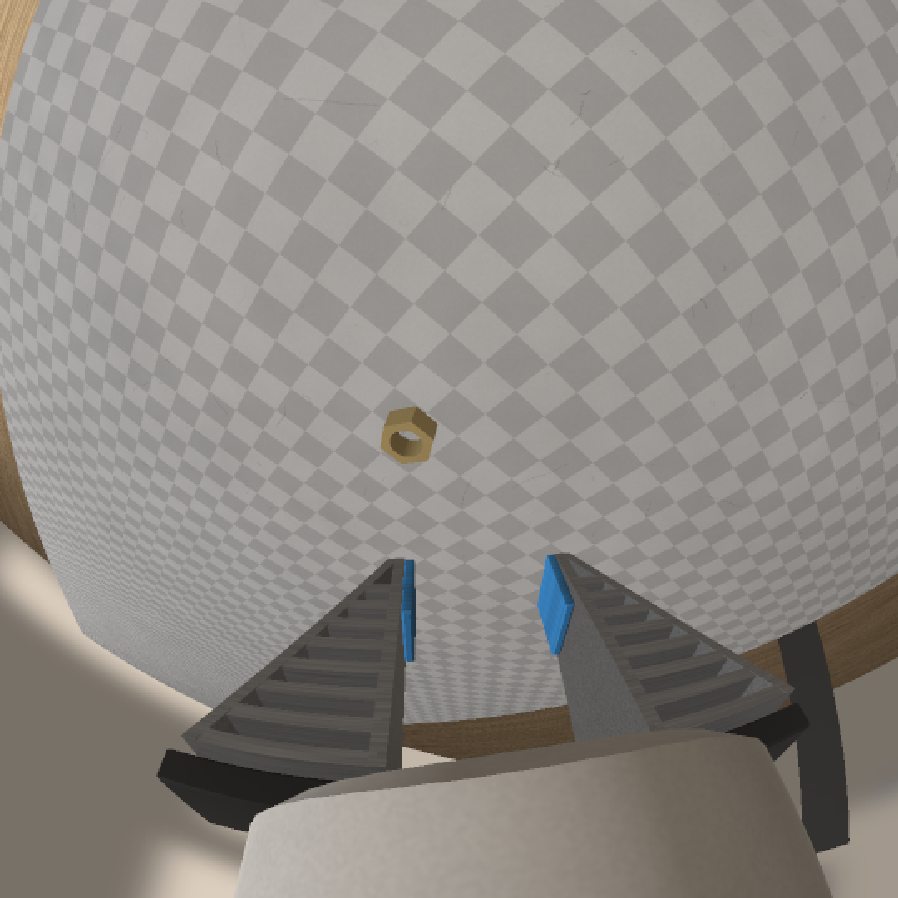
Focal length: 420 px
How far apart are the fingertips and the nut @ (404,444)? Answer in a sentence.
The distance from the fingertips to the nut @ (404,444) is 5.7 cm.
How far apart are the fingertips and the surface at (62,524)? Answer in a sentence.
The distance from the fingertips to the surface at (62,524) is 40.3 cm.
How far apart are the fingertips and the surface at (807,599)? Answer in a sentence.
The distance from the fingertips to the surface at (807,599) is 23.6 cm.
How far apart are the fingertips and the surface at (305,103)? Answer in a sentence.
The distance from the fingertips to the surface at (305,103) is 12.7 cm.
